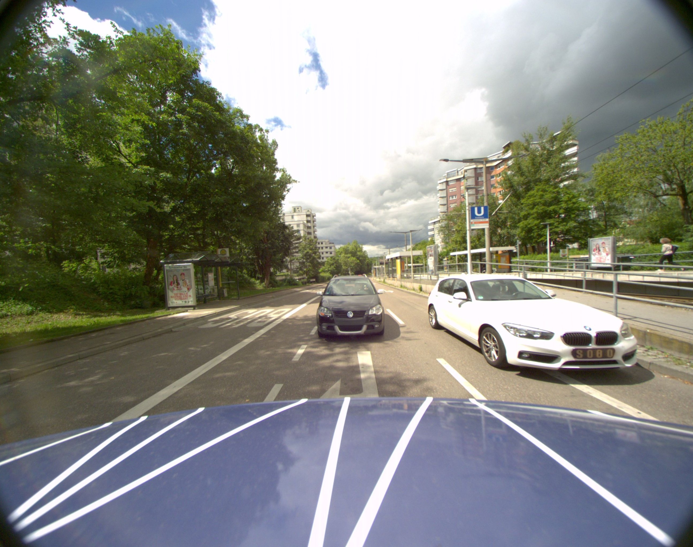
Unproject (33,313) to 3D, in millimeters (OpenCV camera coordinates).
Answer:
(-12570, 1477, 9725)

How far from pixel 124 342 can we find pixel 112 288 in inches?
374

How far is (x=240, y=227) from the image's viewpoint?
14.7 meters

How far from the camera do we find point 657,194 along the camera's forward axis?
92.9 feet

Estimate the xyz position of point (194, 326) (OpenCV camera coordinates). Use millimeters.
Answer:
(-5379, 1770, 8537)

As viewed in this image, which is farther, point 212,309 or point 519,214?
point 519,214

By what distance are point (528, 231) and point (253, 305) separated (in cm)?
5021

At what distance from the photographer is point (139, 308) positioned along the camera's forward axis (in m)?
13.1

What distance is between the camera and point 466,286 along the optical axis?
16.8 feet

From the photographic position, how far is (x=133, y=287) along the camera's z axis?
1414 centimetres

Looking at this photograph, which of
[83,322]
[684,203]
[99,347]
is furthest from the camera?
[684,203]

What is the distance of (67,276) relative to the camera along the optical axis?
1387 centimetres

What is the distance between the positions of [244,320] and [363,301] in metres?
5.81

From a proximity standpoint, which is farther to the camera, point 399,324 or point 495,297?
point 399,324

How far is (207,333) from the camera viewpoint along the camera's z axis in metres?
7.55

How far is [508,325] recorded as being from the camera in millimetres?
3548

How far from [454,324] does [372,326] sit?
5.56 ft

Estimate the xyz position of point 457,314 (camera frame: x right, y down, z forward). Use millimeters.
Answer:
(2180, 753, 4819)

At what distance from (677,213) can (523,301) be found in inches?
1541

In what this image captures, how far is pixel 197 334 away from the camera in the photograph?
745 cm

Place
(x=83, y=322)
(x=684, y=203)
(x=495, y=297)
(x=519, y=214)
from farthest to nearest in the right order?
1. (x=519, y=214)
2. (x=684, y=203)
3. (x=83, y=322)
4. (x=495, y=297)

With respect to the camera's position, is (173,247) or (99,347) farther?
(173,247)

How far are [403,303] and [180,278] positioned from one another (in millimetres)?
10951
